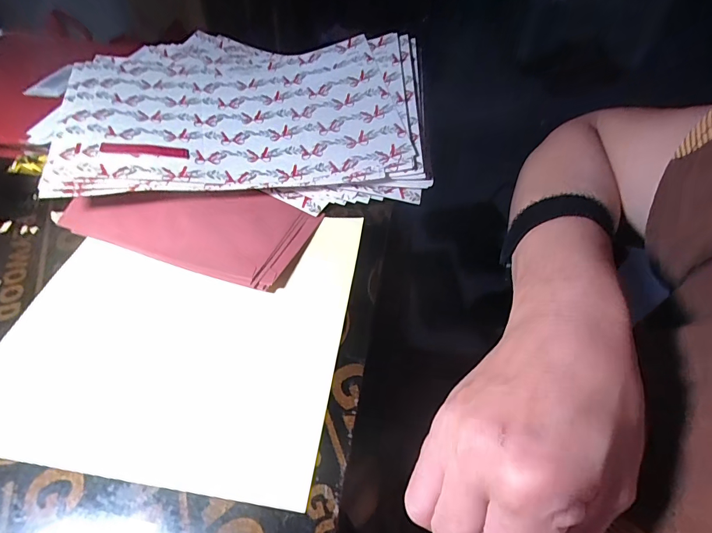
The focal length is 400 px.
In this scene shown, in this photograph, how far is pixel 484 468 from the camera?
15.3 cm

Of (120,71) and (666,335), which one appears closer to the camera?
(666,335)

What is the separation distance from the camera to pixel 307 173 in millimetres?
336

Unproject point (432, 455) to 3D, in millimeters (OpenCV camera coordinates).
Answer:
(35, 86, 184)

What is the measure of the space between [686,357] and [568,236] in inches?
3.11

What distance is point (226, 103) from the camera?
0.378 meters

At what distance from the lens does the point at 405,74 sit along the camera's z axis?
15.39 inches

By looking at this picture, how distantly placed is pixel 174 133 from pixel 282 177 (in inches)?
3.93

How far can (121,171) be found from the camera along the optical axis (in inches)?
11.53

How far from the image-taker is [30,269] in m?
0.300

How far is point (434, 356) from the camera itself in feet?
2.108

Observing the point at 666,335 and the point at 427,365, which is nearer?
the point at 666,335

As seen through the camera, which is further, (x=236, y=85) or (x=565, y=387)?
(x=236, y=85)

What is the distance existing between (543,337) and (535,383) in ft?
0.082

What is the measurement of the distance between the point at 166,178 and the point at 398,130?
0.195 meters

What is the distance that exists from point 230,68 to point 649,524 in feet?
1.536

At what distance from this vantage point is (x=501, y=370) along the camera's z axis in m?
0.181

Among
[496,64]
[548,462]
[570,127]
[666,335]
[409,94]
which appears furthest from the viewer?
[496,64]

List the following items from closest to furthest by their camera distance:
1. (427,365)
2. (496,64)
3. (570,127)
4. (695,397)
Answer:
1. (695,397)
2. (570,127)
3. (496,64)
4. (427,365)

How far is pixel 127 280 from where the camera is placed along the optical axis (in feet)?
0.972

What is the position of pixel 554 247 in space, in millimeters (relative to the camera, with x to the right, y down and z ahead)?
(110, -11, 223)

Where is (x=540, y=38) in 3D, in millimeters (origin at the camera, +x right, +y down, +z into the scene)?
(216, -268, 473)

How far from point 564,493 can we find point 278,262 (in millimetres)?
219
